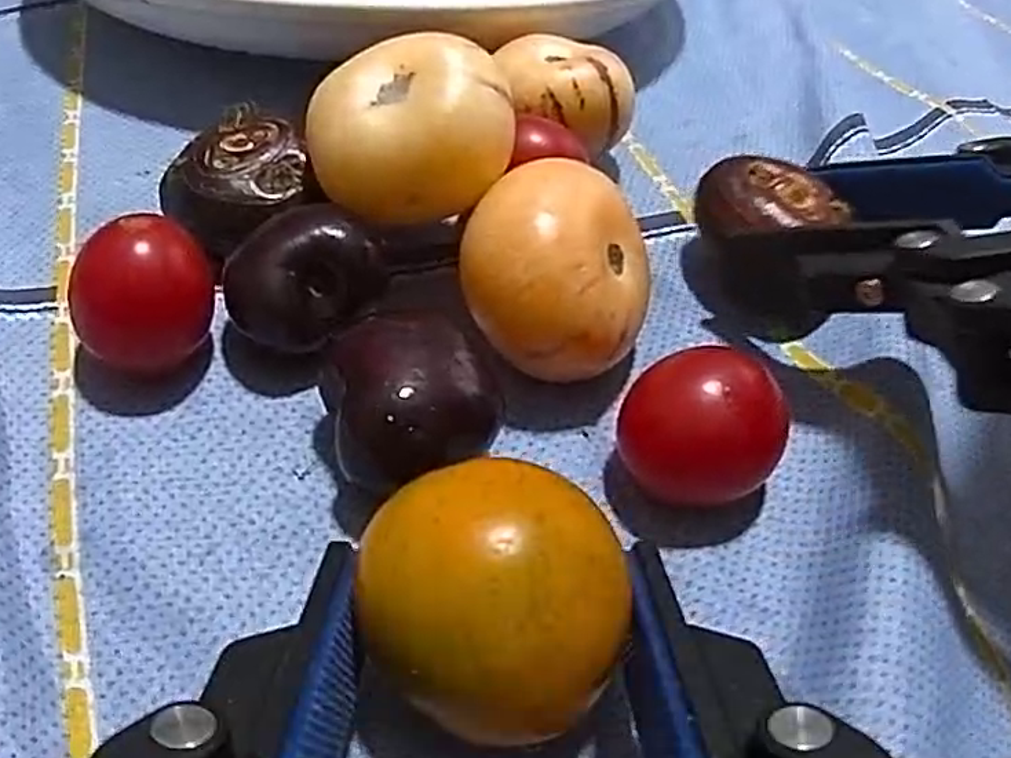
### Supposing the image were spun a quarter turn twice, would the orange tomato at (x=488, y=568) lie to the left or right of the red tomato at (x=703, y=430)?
right

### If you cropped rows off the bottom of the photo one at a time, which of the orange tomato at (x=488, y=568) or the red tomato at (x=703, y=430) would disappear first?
the orange tomato

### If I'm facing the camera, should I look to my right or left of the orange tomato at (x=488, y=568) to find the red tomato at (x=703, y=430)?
left

